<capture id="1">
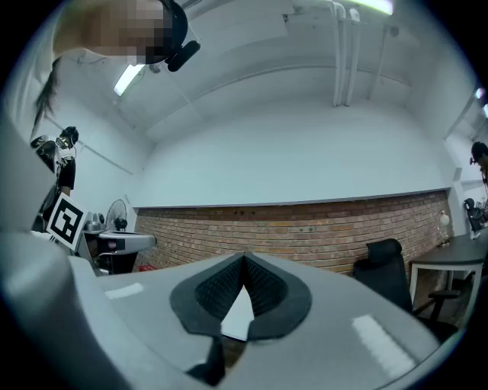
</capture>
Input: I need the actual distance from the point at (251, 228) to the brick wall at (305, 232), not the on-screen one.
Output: About 21 in
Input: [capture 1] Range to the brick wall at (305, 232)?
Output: About 38 in
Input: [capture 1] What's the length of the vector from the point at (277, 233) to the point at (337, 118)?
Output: About 68 in
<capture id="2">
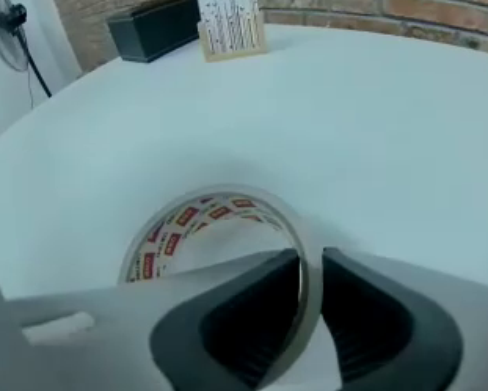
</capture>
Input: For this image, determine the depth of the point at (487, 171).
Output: About 5 in
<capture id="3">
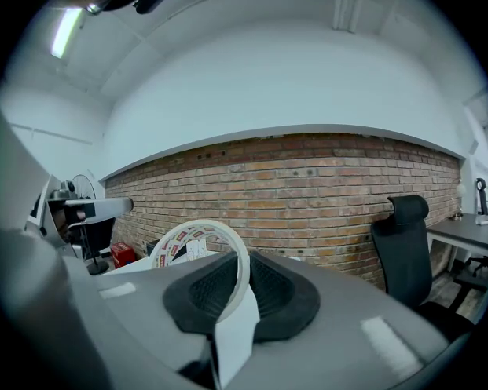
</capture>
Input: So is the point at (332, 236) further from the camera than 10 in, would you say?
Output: Yes
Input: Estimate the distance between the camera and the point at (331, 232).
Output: About 24 in
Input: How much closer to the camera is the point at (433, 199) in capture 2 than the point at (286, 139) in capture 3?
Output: 22 in
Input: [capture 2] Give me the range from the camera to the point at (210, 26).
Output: About 12 in
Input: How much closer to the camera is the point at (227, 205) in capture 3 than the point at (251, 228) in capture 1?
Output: 14 in
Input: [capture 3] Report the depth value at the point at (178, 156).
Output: About 36 in
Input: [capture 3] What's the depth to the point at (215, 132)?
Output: About 26 in
